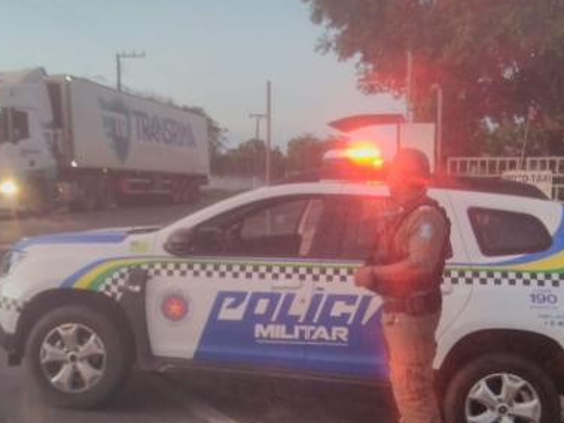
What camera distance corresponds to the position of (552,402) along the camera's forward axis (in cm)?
453

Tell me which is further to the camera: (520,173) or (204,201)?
(204,201)

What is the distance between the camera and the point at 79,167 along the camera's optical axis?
25291mm

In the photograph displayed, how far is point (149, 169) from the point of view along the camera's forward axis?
31.2m

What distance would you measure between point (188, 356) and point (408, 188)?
1.99 metres

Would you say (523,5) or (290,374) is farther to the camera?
(523,5)

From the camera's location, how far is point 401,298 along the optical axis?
4023 millimetres

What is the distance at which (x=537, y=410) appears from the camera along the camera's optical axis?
4539mm

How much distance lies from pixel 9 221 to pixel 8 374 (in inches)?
695

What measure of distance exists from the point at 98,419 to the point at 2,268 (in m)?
1.36

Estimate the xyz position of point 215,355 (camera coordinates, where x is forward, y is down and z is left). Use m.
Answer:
(5.16, 0.93, 0.43)

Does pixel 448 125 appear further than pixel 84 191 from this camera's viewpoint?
No

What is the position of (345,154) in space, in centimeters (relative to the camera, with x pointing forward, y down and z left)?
(734, -52, -59)

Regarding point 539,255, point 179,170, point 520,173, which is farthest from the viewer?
point 179,170

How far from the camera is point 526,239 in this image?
4760 millimetres

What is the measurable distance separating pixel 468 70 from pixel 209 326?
12154 mm

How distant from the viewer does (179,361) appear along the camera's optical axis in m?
5.24

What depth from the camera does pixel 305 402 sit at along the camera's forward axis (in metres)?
5.68

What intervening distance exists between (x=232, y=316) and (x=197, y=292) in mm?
281

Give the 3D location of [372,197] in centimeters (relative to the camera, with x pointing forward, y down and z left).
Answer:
(507, -9, -57)

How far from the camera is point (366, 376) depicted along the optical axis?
192 inches

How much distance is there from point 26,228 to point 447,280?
17450 millimetres

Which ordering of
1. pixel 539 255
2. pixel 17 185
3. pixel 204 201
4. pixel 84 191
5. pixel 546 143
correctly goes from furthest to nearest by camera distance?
pixel 204 201, pixel 84 191, pixel 17 185, pixel 546 143, pixel 539 255
